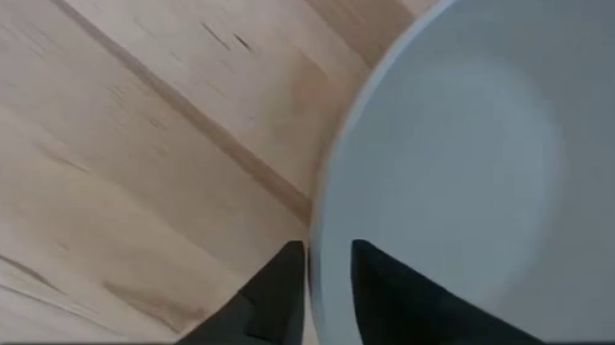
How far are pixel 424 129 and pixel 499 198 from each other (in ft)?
0.174

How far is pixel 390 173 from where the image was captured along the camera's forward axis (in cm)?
16.8

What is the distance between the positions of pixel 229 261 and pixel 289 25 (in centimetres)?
10.0

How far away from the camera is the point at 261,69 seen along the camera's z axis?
15.9 cm

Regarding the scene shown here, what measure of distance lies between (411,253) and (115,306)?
0.418 feet

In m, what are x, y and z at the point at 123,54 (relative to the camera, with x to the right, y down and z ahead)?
(-0.067, -0.043, 0.142)

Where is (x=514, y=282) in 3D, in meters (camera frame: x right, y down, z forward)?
(0.098, 0.052, 0.191)

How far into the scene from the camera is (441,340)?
2.28 inches

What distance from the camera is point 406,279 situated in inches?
3.16

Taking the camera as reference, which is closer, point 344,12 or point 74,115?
point 74,115

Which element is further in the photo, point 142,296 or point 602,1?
point 142,296

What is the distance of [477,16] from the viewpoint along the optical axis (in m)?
0.143

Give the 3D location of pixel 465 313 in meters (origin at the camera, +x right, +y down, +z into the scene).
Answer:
(0.026, 0.023, 0.067)

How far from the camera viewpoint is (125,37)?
14.2cm

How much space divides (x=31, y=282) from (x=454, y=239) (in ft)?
0.580

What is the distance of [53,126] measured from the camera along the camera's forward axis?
139mm

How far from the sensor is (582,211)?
0.184 metres

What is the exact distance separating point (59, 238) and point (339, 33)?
13.6 cm

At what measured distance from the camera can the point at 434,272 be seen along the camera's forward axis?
18.4 centimetres

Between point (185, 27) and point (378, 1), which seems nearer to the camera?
point (185, 27)

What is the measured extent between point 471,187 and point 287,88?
9.4cm
